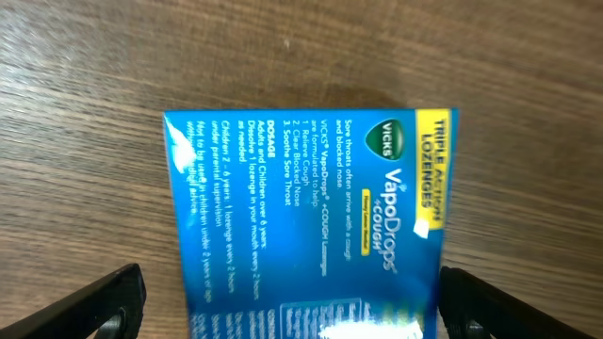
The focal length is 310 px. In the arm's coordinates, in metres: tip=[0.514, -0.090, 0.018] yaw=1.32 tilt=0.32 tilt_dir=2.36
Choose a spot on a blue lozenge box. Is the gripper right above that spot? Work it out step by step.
Blue lozenge box: at (311, 187)
Spot straight below the gripper: (298, 280)
Gap right in the image ≈ 0.002 m
Gap up in the image ≈ 0.031 m
Image right, in the arm's axes = (cos(yaw), sin(yaw)) = (cos(1.32), sin(1.32)) = (0.248, 0.969)
Image up, in the arm's axes = (-sin(yaw), cos(yaw)) = (-0.969, 0.248)
Move = gap right × image right + gap up × image up = 0.002 × (0.248, 0.969) + 0.031 × (-0.969, 0.248) = (-0.030, 0.010) m
Target = tip + move = (0.514, -0.090) + (-0.030, 0.010) = (0.484, -0.080) m
Distance to move = √((-0.030)² + 0.010²) = 0.032 m
Lined up (within 0.02 m)? 0.032 ≥ 0.02, so no
